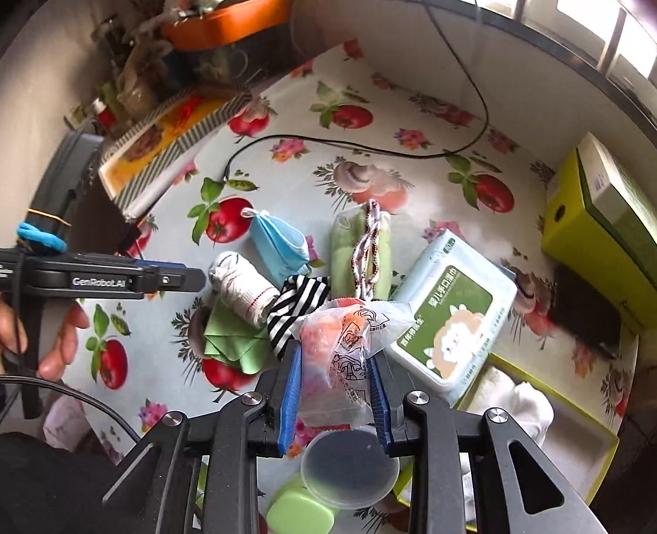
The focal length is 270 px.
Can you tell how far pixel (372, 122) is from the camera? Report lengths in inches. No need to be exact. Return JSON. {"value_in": 15}
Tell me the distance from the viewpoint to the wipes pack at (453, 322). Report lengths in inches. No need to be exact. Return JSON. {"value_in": 7}
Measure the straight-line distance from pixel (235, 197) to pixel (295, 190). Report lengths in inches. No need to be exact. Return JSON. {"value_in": 3}
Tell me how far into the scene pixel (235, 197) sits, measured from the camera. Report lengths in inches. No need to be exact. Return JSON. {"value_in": 13}
